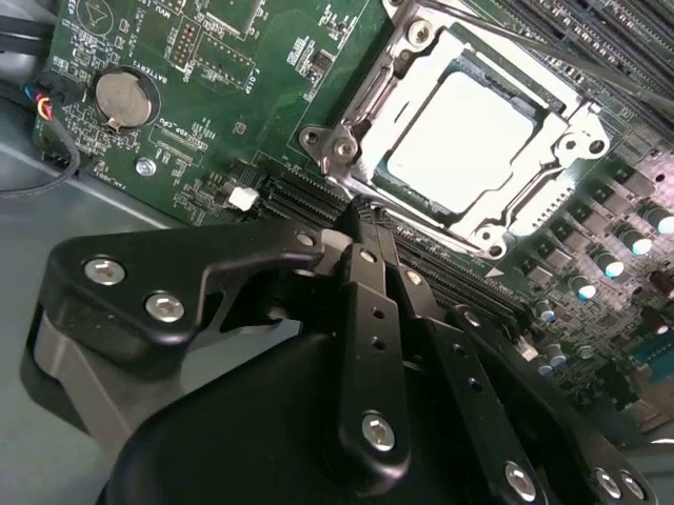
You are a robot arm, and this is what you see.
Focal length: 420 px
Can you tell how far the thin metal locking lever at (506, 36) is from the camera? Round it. 0.14 m from the camera.
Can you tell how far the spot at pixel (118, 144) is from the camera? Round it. 0.17 m from the camera.
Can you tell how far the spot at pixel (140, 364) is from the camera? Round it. 0.07 m from the camera.
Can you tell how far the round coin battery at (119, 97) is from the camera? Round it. 0.15 m from the camera.
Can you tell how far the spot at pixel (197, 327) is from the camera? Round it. 0.07 m from the camera.
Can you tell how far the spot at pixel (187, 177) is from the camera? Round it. 0.17 m from the camera.
